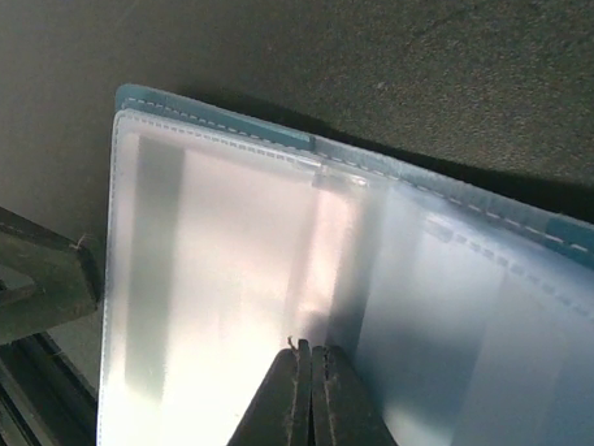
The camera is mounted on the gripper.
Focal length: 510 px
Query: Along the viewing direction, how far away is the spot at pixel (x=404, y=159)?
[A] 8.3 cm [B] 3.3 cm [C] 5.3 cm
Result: A
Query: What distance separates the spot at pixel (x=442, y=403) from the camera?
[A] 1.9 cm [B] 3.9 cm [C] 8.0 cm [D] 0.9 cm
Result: C
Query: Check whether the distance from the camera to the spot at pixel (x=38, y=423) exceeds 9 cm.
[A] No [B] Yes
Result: B
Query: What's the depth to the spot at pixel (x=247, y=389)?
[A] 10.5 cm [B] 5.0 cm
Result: A
